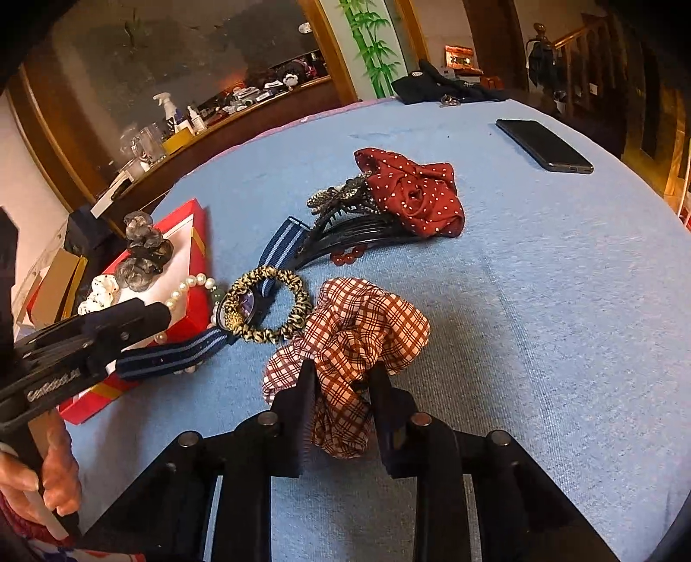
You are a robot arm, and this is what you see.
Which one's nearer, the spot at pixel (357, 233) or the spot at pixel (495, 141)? the spot at pixel (357, 233)
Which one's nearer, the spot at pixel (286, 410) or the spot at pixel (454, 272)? the spot at pixel (286, 410)
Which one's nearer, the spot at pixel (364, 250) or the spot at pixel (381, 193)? the spot at pixel (381, 193)
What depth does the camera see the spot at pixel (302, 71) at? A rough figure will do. 569 mm
